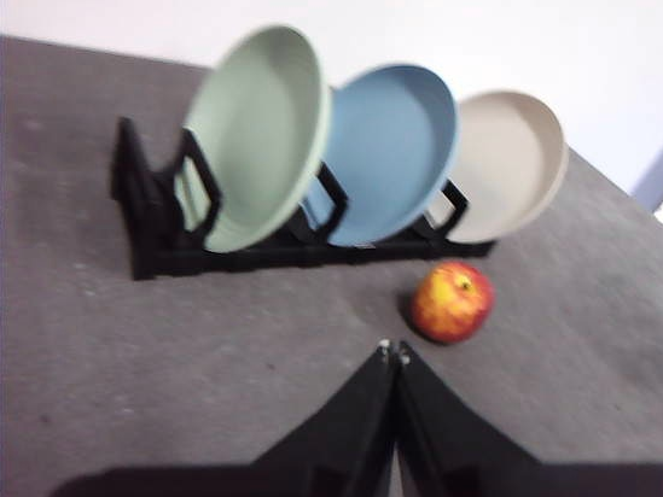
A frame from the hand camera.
Query: Tell me the width of the apple at x=452, y=303 in the real world. Use millimeters. Answer in JSON.
Result: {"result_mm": 64}
Query: Distance of the table at x=145, y=358 from the lens in millimeters? Answer in JSON.
Result: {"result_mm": 385}
Query: Camera distance of the plate rack at x=150, y=217 in millimeters? Answer in JSON.
Result: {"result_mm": 408}
